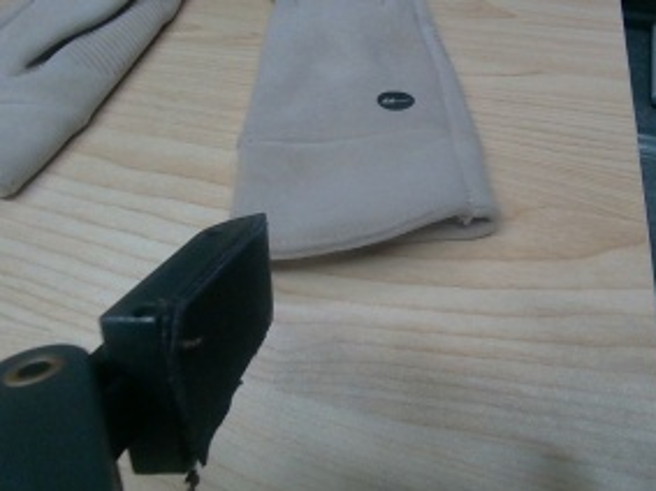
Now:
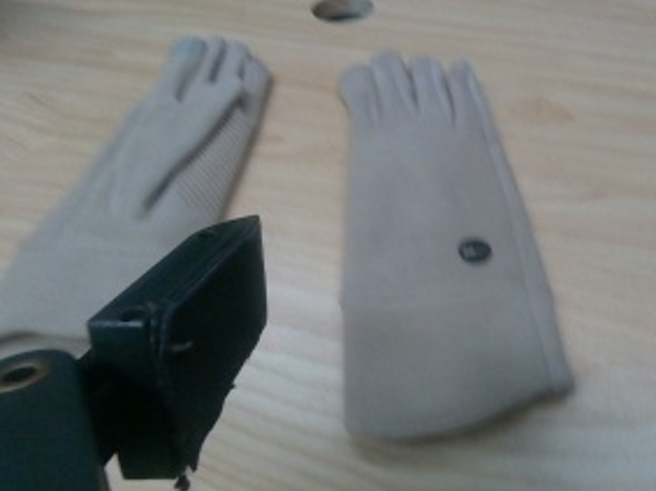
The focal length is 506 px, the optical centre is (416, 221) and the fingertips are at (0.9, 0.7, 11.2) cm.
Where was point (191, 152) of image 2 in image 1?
[91, 24]
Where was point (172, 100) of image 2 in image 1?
out of view
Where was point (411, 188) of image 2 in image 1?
[331, 51]
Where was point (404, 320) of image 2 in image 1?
[308, 155]
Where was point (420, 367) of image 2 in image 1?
[322, 199]
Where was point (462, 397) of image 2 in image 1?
[365, 214]
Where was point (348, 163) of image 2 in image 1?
[266, 37]
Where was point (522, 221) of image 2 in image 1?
[452, 82]
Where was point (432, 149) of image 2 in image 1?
[357, 19]
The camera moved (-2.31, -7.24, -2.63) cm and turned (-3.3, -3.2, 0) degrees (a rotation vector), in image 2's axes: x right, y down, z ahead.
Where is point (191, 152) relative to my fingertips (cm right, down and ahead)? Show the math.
In image 1: (91, 24)
Lens distortion: small
Without the rotation = (91, 24) rotated by (3.3, 3.2, 0) degrees = (122, -3)
Disparity in y = -3 − 152 = -155 px
Pixels from centre = -3 − 221 = -224 px
Depth = (focal length × move down − pixels from centre × move ahead) / disparity = (506 × (-7.24) − (-224) × (-2.63)) / (-155) = (-3663.44 − 589.12) / (-155) = -4252.56 / (-155) = 27.4 cm
Right of the camera = (x − centre x) × depth / focal length = (191 − 416) × 27.4 / 506 = -12.2 cm
Down from the camera = (y − centre y) × depth / focal length = (152 − 221) × 27.4 / 506 = -3.7 cm
From the fingertips = (right, down, depth) − fingertips = (-12.2, -3.7, 27.4) − (0.9, 0.7, 11.2) = (-13.1, -4.4, 16.2) cm
Would closing now pinch that exact spot? no
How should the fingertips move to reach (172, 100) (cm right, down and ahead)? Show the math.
In image 1: out of view, so can't triangulate
Estimated depth ≈ 29.4 cm
Right of the camera = (x − centre x) × depth / focal length = (172 − 416) × 29.4 / 506 = -14.2 cm
Down from the camera = (y − centre y) × depth / focal length = (100 − 221) × 29.4 / 506 = -7.0 cm
From the fingertips = (right, down, depth) − fingertips = (-14.2, -7.0, 29.4) − (0.9, 0.7, 11.2) = (-15.1, -7.7, 18.2) cm
Would closing now pinch that exact spot? no
